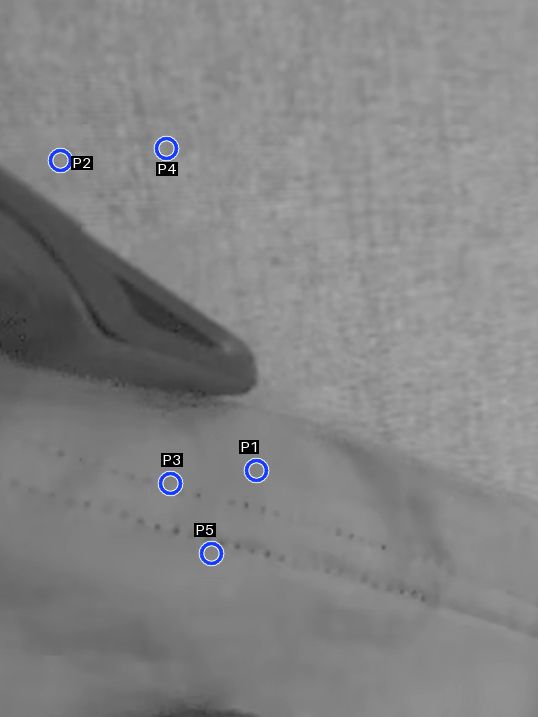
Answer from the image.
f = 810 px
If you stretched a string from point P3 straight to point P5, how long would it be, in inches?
0.4
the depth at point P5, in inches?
4.1
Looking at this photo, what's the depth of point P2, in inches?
4.1
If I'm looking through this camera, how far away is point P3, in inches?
4.1
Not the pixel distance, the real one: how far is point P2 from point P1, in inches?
1.8
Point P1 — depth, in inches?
4.4
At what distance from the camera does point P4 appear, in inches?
4.4
